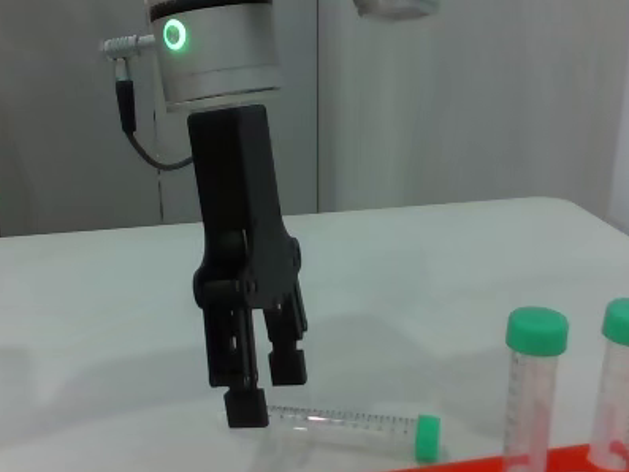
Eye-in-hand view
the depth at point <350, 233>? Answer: Approximately 81.1 cm
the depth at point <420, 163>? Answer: Approximately 132.2 cm
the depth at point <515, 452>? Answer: Approximately 36.4 cm
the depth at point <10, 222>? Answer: Approximately 191.3 cm
